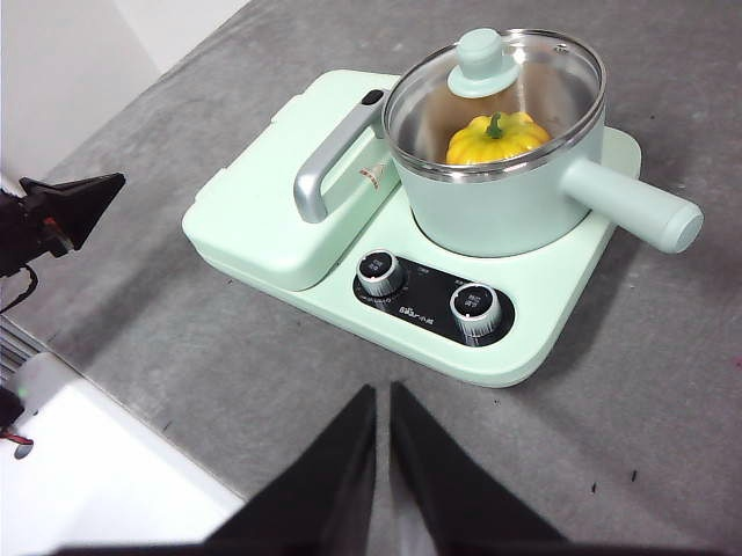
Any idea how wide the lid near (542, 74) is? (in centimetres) About 9.7 cm.
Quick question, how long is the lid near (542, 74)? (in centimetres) About 15.5 cm.
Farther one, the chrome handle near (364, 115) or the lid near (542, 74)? The chrome handle.
